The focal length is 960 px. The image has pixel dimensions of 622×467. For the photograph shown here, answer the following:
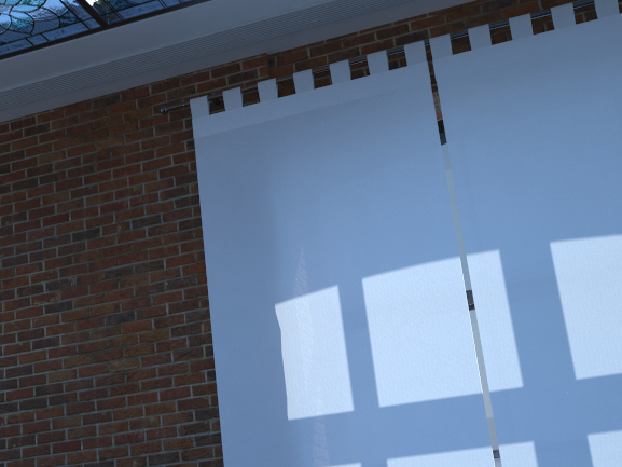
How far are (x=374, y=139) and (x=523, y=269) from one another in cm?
102

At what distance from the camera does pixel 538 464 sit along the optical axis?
4364mm

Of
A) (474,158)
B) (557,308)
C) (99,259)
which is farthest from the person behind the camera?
(99,259)

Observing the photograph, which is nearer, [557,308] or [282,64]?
[557,308]

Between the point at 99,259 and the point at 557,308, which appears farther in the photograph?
the point at 99,259

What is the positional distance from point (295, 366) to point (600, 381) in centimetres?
143

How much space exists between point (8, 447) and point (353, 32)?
2.98 meters

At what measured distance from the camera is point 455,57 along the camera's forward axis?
5025 mm

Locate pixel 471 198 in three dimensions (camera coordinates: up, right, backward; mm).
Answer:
(166, 784, -4792)

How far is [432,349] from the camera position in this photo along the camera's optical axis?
4633 mm

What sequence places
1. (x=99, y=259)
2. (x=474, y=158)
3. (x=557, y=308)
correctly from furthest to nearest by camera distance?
(x=99, y=259) > (x=474, y=158) > (x=557, y=308)

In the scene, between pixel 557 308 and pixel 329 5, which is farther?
pixel 329 5

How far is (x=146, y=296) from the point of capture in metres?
5.19

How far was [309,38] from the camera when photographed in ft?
17.5

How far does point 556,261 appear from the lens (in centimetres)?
460

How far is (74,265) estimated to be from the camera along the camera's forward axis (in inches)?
211

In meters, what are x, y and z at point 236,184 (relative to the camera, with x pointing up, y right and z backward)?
(0.26, -0.40, -5.15)

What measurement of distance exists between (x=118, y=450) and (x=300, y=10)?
8.21 ft

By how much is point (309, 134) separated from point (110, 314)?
1473 mm

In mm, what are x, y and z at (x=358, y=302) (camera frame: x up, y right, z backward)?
(-345, 235, -4791)

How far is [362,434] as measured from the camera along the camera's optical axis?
4604 millimetres

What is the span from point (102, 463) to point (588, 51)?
128 inches

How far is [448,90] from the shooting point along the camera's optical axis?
4982 mm
